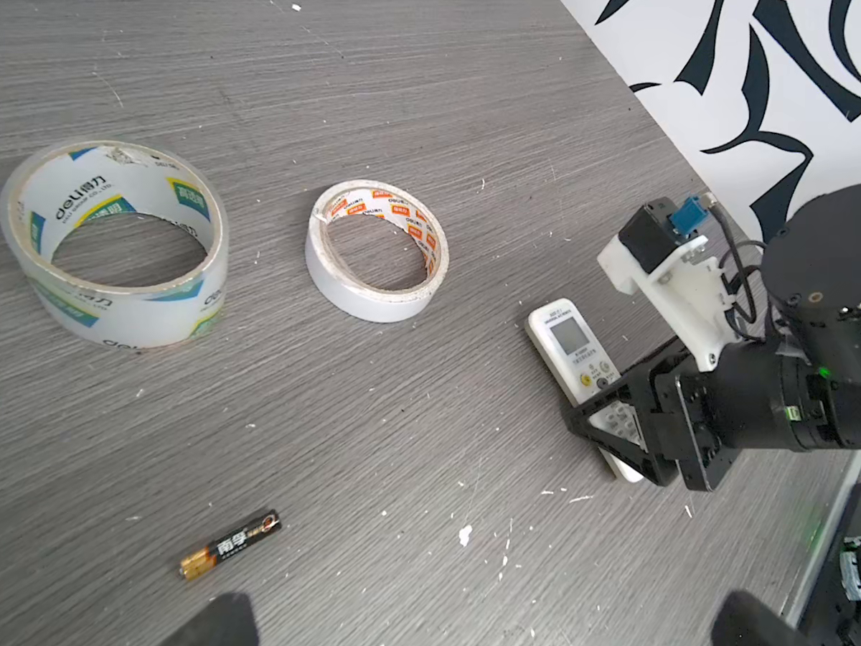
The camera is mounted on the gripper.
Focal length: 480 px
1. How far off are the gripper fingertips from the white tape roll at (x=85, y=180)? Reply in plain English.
That's about 28.1 cm.
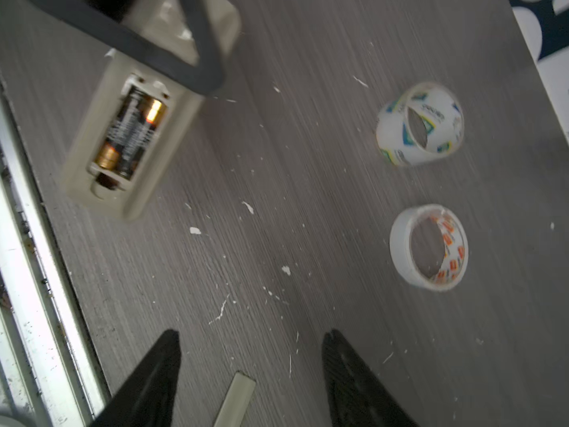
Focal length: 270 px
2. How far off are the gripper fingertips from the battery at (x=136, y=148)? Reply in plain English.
That's about 11.1 cm.
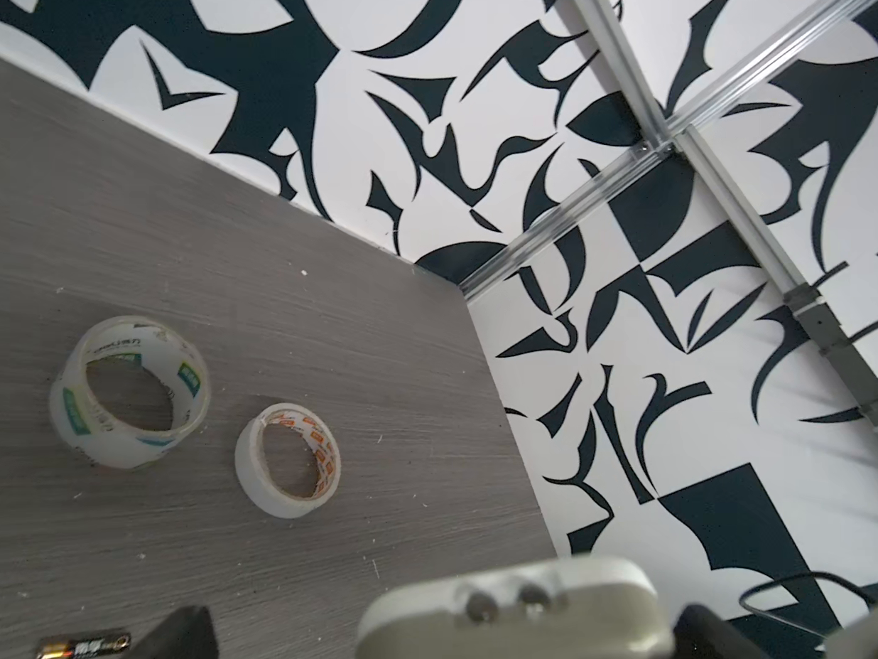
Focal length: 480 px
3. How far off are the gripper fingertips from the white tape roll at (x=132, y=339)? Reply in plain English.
That's about 34.1 cm.
